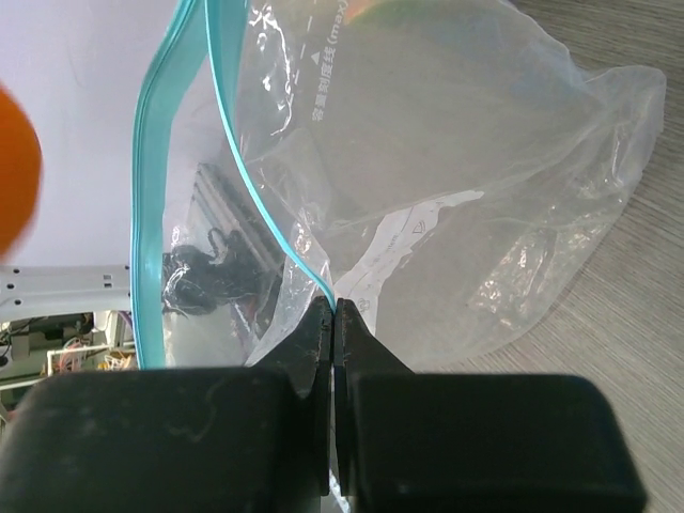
Operator: I need to know: is the spot at pixel [438, 340] nearer the camera than the spot at pixel [592, 366] is? Write 1 for yes and 0 for no.
Robot: 0
Operator: What is the depth value of the spot at pixel [667, 309]? A rough figure will do.
Robot: 10 inches.
Operator: Which is the more distant of the spot at pixel [192, 469] and the spot at pixel [12, 313]?
Robot: The spot at pixel [12, 313].
